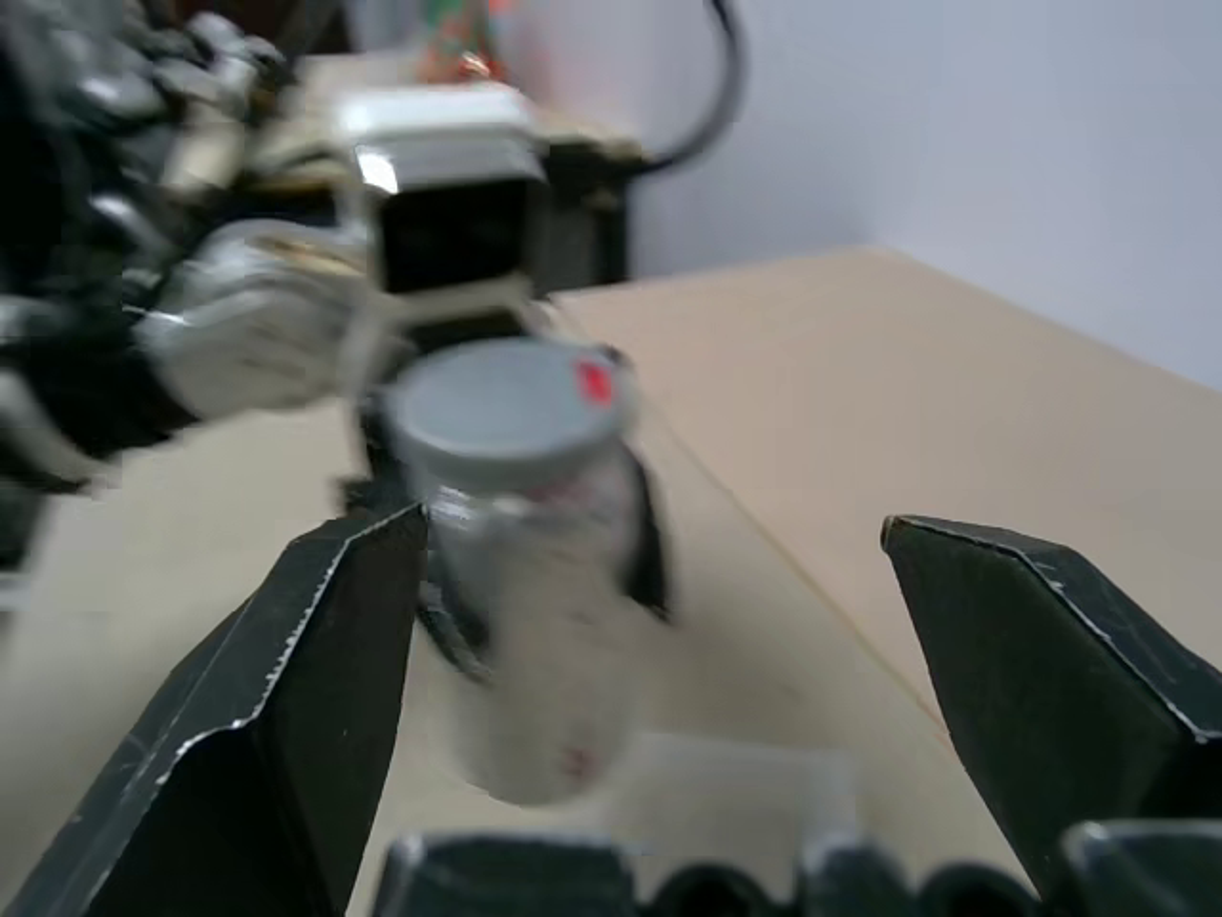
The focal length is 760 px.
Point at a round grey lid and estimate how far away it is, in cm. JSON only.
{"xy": [489, 415], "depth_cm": 14.8}
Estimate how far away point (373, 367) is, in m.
0.219
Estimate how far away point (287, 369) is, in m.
0.258
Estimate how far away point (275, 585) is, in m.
0.069
